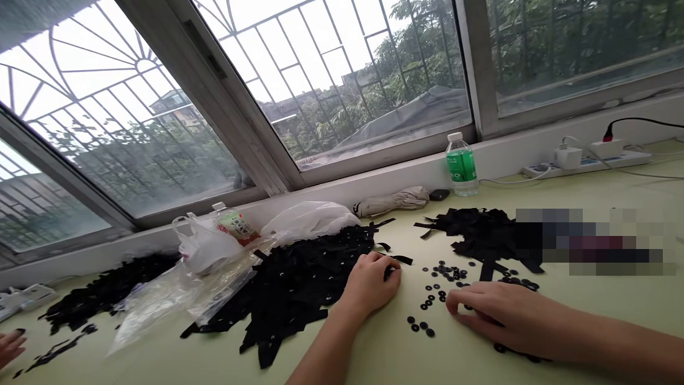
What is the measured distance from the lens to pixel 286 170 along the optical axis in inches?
29.59

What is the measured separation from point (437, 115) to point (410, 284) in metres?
0.86

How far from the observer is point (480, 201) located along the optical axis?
0.50 metres

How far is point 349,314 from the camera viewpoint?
10.33 inches

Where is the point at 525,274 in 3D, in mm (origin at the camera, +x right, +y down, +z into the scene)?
(269, 159, 280)

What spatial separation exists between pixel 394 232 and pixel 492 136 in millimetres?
520

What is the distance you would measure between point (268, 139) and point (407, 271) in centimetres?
65.5

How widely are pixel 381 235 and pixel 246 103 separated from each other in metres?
0.67

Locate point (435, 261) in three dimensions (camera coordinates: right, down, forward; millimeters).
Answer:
(170, 167, 354)

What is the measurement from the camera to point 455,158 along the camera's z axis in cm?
50.0

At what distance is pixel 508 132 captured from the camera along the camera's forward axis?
1.952ft

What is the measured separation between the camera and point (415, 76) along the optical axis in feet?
5.23

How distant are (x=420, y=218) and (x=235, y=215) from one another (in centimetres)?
54.6

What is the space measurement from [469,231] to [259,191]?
73.3 cm

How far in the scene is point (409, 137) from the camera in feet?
2.55

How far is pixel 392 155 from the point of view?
701 millimetres

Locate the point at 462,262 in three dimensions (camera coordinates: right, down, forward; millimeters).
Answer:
(209, 160, 335)

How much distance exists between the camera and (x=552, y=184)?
48.1 cm
